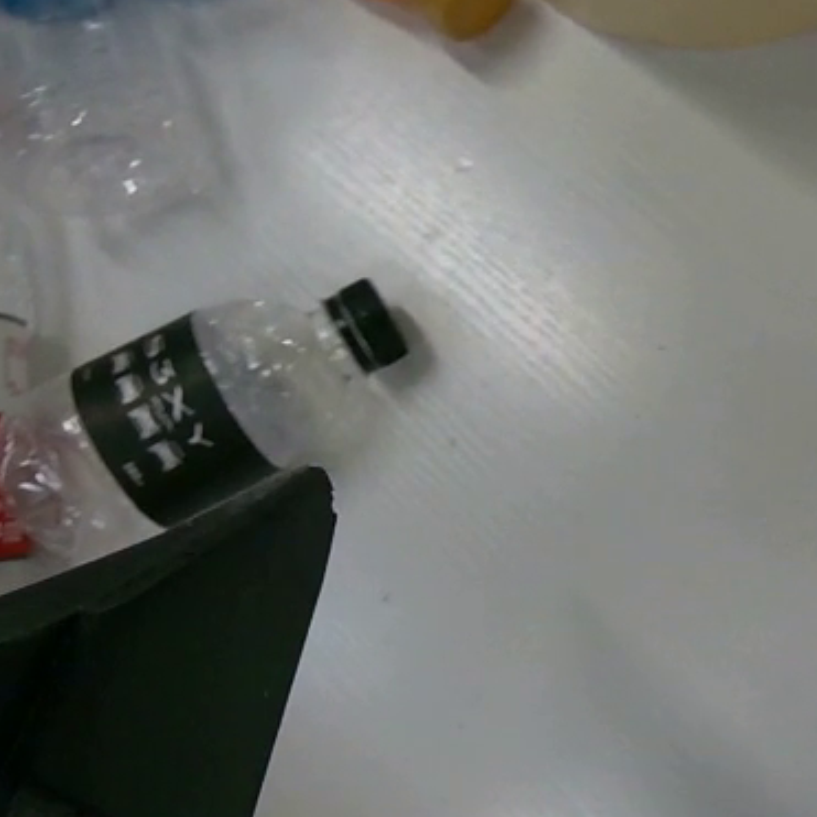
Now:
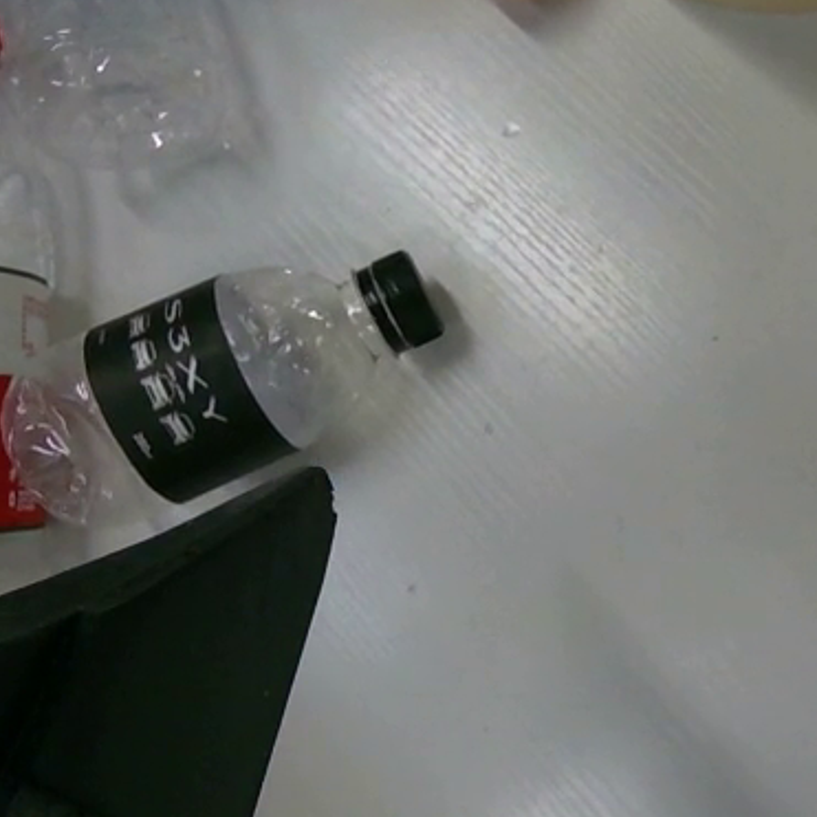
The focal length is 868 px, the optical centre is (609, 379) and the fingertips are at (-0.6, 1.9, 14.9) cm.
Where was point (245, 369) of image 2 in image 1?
[227, 396]
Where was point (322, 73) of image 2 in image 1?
[283, 120]
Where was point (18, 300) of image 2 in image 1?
[1, 341]
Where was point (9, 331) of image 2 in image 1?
out of view
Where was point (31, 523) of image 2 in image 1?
[18, 553]
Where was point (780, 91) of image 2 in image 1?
[711, 121]
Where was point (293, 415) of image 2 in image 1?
[274, 436]
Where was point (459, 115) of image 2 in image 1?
[414, 154]
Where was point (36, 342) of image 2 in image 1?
[18, 381]
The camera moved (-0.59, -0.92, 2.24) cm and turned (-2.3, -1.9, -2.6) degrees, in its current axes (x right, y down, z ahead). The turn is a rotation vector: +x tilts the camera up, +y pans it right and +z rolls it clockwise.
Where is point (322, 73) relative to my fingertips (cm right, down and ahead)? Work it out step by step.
Same point in image 1: (283, 120)
Lens distortion: small
With the camera's turn undone = (283, 120) rotated by (2.3, 1.9, 2.6) degrees = (324, 71)
Shift in x = 324 - 322 = 2 px, too small to triangulate
Depth by eye ≈ 32.3 cm
Right of the camera ≈ -10.8 cm
Down from the camera ≈ -11.5 cm
Offset = (right, down, depth) - fingertips = (-10.8, -11.5, 32.3) - (-0.6, 1.9, 14.9) = (-10.2, -13.4, 17.4) cm
Would the fingertips close on that exact spot? no
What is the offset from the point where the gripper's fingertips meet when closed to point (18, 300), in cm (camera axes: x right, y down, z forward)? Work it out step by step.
Same point in image 1: (1, 341)
Lens distortion: small
With the camera's turn undone = (1, 341) rotated by (2.3, 1.9, 2.6) degrees = (44, 281)
Shift in x = 44 - 18 = 26 px
Pixels from centre = 44 - 609 = -565 px
Depth = (focal length × move right - pixels from centre × move ahead) / shift = (868 × (-0.59) - (-565) × 2.24) / 26 = (-512.12 - (-1265.6)) / 26 = 753.48 / 26 = 29.0 cm
Right of the camera ≈ -20.1 cm
Down from the camera ≈ -2.7 cm
Offset = (right, down, depth) - fingertips = (-20.1, -2.7, 29.0) - (-0.6, 1.9, 14.9) = (-19.5, -4.6, 14.1) cm
Would the fingertips close on that exact spot? no
